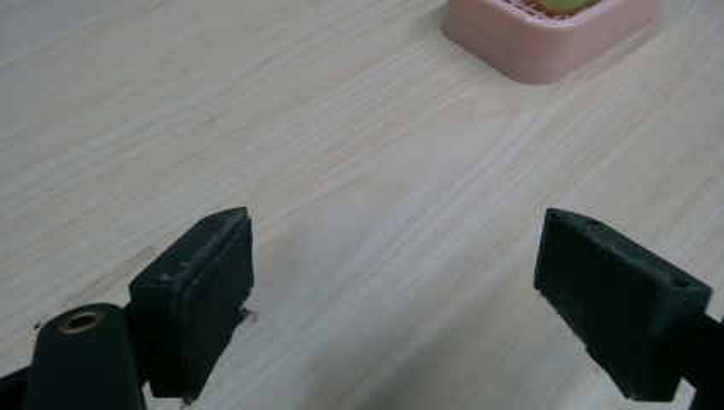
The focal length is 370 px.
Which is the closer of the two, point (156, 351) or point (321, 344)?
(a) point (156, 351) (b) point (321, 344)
a
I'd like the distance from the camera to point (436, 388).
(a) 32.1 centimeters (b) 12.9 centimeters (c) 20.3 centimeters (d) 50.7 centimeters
b
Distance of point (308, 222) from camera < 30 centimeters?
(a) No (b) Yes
b
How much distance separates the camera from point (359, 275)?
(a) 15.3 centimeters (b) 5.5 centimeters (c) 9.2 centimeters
a
